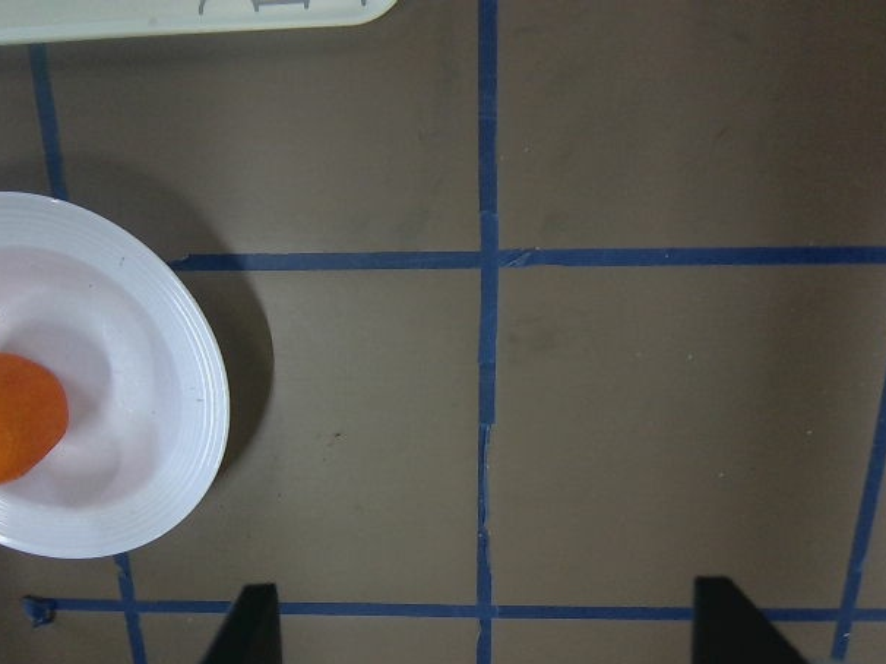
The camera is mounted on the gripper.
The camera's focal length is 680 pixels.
Operator: Splitting the photo into two halves along a vertical line through the gripper, is the orange @ column 13, row 402 missing from the right or left part?
Robot: right
Operator: If the orange @ column 13, row 402 were knocked straight sideways toward the closer of the photo's left and right edges, which edge would it head for, right or left?
Robot: left
